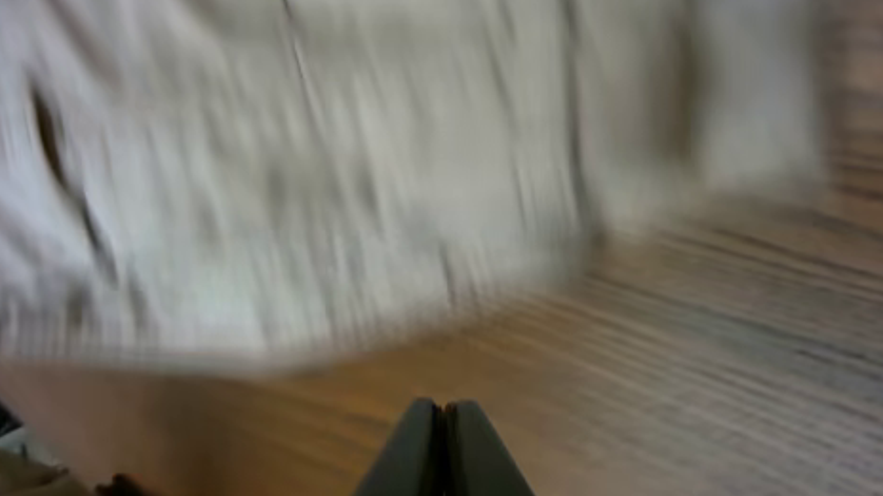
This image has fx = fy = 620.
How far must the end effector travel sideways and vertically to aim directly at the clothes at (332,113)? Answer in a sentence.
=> The offset is 1.7 inches to the left and 0.1 inches up.
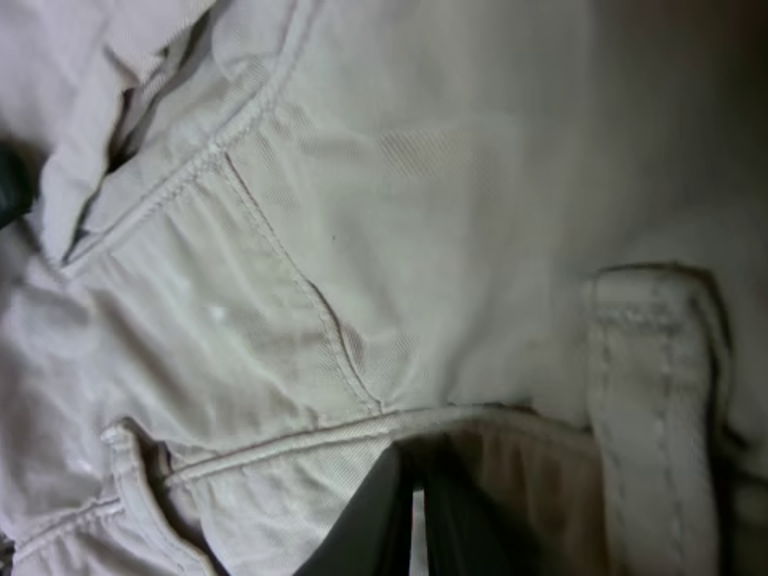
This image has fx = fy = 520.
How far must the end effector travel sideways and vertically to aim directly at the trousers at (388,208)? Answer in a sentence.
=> The offset is 0.2 inches to the left and 1.7 inches up.
